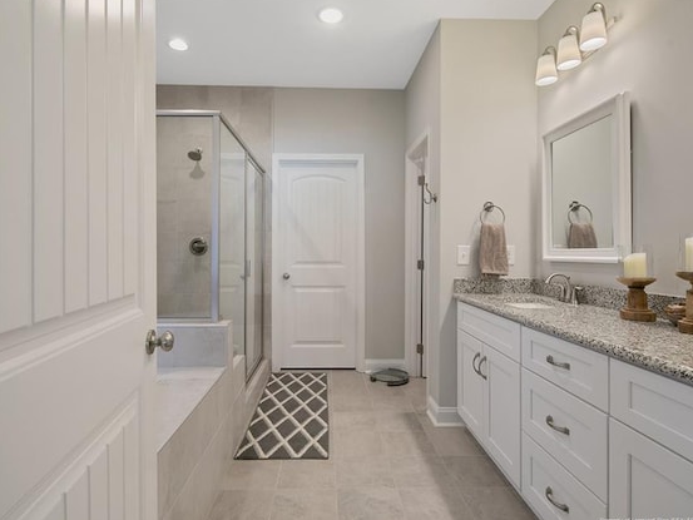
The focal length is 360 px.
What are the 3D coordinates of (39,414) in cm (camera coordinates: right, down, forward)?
(-43, 22, 49)

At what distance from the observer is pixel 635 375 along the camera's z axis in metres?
0.96

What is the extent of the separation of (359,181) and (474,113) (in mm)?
1263

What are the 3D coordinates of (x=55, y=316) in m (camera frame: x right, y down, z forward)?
(-0.44, 0.09, 0.53)

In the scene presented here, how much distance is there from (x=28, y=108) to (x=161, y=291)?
1.86 meters

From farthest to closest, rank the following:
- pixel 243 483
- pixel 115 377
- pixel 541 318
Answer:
pixel 243 483 → pixel 541 318 → pixel 115 377

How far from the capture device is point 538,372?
55.2 inches

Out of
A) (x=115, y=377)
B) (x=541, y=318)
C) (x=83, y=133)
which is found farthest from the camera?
(x=541, y=318)

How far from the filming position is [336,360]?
3397mm

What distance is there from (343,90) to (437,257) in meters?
1.91

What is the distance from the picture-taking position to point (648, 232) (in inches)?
62.9

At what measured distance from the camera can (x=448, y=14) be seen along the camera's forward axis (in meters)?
2.26

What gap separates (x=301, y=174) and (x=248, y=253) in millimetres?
989

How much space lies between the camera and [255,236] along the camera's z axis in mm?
3048

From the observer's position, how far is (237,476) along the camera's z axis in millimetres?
1767

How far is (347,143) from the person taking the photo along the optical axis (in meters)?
3.32

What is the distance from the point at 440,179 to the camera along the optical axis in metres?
2.31

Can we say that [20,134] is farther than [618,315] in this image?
No

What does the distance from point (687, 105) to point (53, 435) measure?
2128mm

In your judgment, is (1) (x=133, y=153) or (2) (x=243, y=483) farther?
(2) (x=243, y=483)

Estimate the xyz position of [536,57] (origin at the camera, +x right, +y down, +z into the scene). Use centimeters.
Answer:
(122, -131, 236)

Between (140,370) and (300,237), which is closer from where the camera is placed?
(140,370)

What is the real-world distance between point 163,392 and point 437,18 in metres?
2.63
